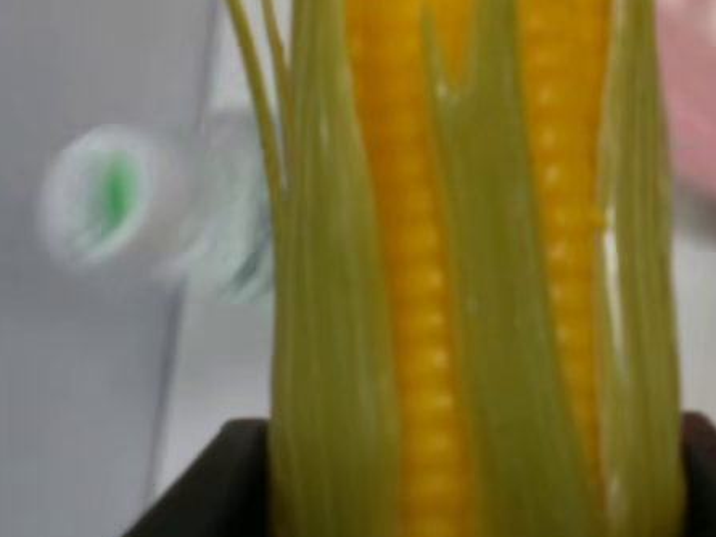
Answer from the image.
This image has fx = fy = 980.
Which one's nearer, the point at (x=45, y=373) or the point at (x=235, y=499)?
the point at (x=235, y=499)

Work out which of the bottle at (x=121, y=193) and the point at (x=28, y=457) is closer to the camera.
the bottle at (x=121, y=193)

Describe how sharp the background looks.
Blurry and out of focus

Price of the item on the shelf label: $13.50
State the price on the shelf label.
$13.50

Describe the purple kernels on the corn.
The kernels on the corn are yellow-orange, not purple.

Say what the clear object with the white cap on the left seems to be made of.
Clear plastic

